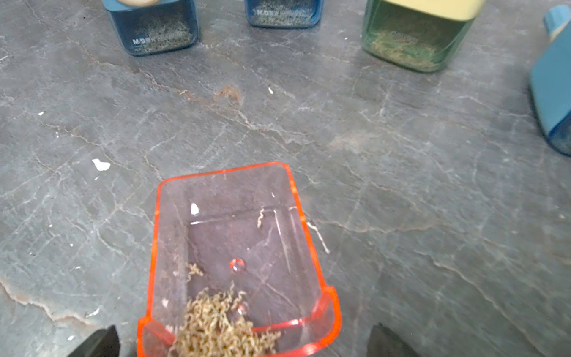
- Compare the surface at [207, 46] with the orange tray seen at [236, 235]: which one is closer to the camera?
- The orange tray seen at [236, 235] is nearer.
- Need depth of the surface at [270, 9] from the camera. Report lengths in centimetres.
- That's 19.9 centimetres.
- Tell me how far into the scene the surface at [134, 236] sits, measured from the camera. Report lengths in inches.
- The camera is 4.7 inches from the surface at [134, 236].
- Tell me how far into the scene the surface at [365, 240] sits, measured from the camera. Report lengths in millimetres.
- Depth: 125 millimetres.
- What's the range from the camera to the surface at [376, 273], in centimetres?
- It's roughly 11.8 centimetres from the lens.
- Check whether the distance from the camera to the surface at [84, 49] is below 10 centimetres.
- no
